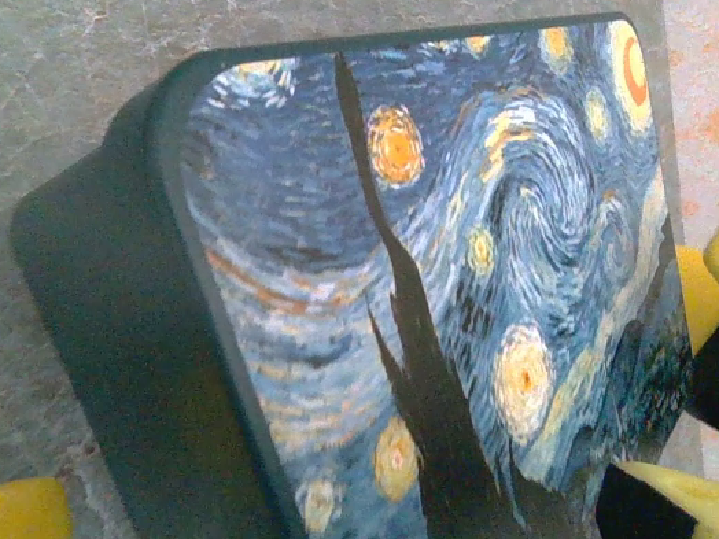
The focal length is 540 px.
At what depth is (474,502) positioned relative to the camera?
0.306 feet

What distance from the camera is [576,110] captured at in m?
0.14

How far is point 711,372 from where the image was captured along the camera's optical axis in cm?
21.5

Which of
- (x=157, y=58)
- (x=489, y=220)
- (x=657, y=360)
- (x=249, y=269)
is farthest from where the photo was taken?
(x=657, y=360)

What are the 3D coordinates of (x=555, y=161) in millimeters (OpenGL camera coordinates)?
(43, 24, -123)

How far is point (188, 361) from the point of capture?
68mm

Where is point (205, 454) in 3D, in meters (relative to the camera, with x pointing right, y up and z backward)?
(-0.022, -0.027, -0.075)

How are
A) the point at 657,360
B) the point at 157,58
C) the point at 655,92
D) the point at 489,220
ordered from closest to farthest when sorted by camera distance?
the point at 489,220 → the point at 157,58 → the point at 657,360 → the point at 655,92

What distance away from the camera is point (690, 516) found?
2.86 inches

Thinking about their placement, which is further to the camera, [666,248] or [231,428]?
[666,248]

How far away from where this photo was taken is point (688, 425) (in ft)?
1.48

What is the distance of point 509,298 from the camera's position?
0.11 m

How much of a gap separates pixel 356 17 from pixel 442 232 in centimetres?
13.3

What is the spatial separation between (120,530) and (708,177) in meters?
0.57

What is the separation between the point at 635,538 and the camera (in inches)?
3.33

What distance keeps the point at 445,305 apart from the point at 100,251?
55mm

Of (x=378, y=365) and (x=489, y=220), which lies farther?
(x=489, y=220)

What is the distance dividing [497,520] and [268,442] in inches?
2.17

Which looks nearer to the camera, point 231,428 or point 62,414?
point 231,428

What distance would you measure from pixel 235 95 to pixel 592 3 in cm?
36.9

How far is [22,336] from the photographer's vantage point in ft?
0.36

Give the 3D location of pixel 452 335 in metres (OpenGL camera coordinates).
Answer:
(0.015, -0.011, -0.092)

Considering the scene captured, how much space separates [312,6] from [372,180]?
12.4cm
